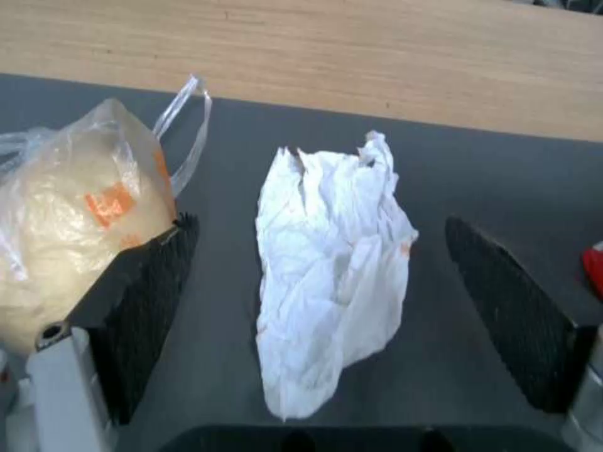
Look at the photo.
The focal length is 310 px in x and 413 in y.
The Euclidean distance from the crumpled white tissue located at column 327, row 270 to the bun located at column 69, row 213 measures 10.8 cm.
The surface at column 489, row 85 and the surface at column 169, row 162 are 31.6 cm apart.
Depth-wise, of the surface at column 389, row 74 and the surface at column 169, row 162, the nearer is the surface at column 169, row 162.
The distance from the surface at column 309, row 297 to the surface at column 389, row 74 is 21.3 cm.
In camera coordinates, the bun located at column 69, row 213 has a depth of 11.3 cm.
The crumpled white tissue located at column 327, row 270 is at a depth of 15.2 cm.
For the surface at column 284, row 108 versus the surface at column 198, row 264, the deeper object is the surface at column 284, row 108.
